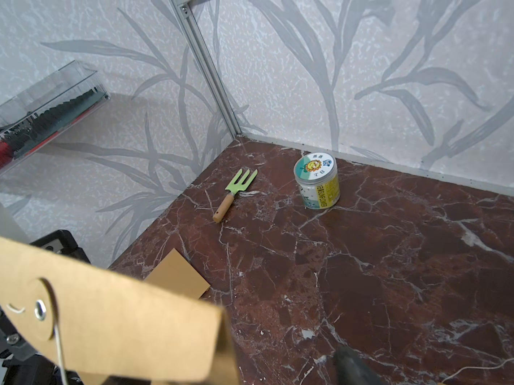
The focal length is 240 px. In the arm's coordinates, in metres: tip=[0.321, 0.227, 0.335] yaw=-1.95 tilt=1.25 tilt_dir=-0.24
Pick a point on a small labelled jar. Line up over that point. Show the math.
Small labelled jar: pixel (317, 167)
Spot straight below the gripper: (242, 356)
Offset right in the image: about 0.066 m
Offset up in the image: about 0.377 m
Image right, in the arm's axes = (cos(yaw), sin(yaw)) = (cos(-1.95), sin(-1.95)) = (-0.370, -0.929)
Image up, in the arm's axes = (-sin(yaw), cos(yaw)) = (0.929, -0.370)
Move = offset right * image right + offset up * image up = 0.066 * (-0.370, -0.929) + 0.377 * (0.929, -0.370) = (0.326, -0.201) m
Goal = tip + move = (0.321, 0.227) + (0.326, -0.201) = (0.647, 0.026) m
Length of the move = sqrt(0.326^2 + (-0.201)^2) = 0.383 m
Lined up before the move (within 0.02 m)? 0.383 >= 0.02, so no
